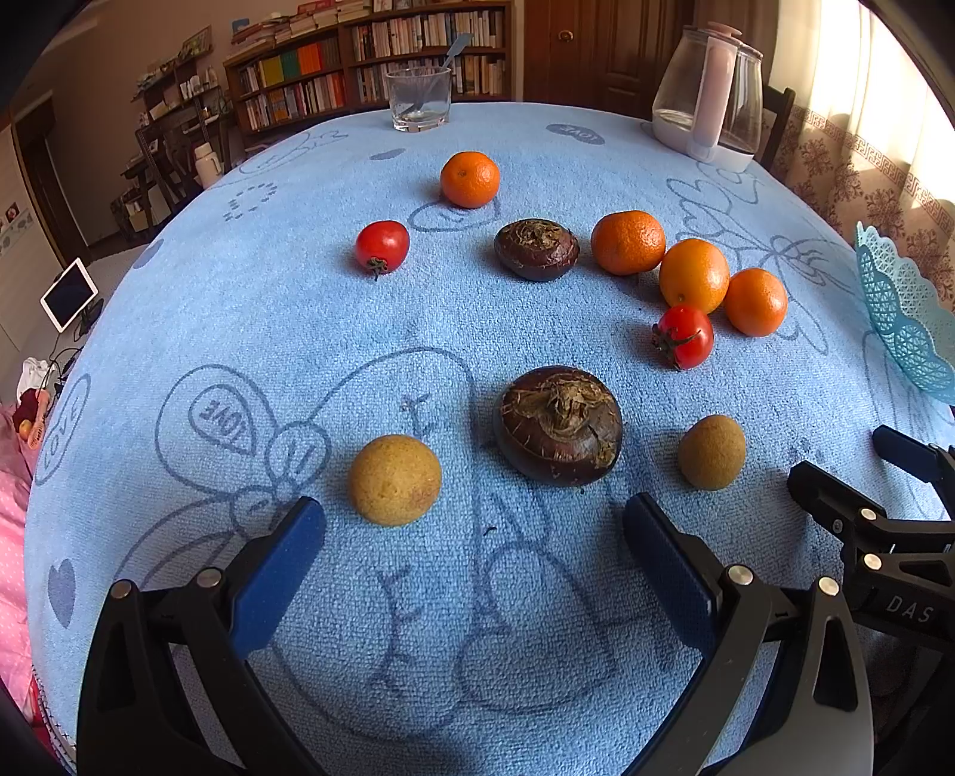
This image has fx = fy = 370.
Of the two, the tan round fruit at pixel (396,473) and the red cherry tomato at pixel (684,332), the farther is the red cherry tomato.
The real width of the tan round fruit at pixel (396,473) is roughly 2.6 cm.
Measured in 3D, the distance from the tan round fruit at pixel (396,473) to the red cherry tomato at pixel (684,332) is 12.0 cm.
